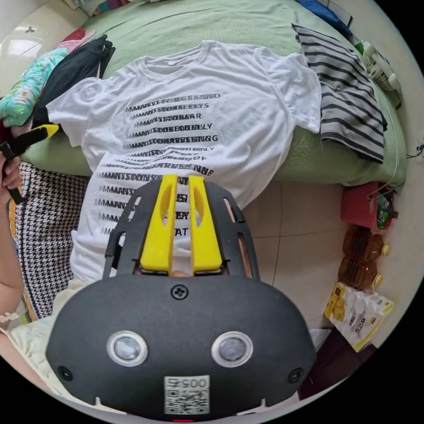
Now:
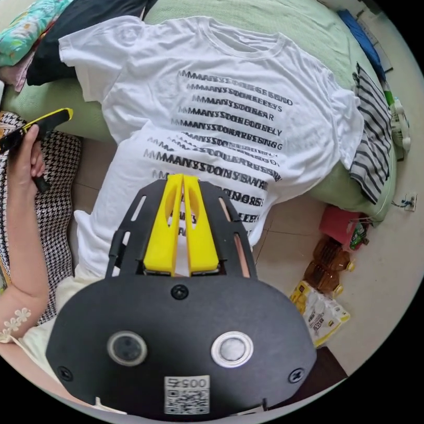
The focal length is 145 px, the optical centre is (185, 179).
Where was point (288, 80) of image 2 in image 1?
[215, 77]
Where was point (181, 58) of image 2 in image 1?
[125, 98]
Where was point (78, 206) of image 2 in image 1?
hidden
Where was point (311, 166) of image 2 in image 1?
[261, 146]
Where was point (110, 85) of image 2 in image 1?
[83, 132]
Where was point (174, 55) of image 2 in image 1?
[121, 98]
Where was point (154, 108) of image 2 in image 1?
[112, 141]
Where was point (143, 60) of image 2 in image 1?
[101, 109]
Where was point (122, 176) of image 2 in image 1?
[88, 192]
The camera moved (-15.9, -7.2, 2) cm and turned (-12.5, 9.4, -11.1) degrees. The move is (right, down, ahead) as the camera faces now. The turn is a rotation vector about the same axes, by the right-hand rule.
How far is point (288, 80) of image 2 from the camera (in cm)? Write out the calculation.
In image 1: (215, 77)
Lens distortion: too large to triangulate
Depth ≈ 24.0 cm
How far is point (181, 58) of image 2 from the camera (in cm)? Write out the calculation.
In image 1: (125, 98)
Lens distortion: too large to triangulate
Depth ≈ 25.0 cm
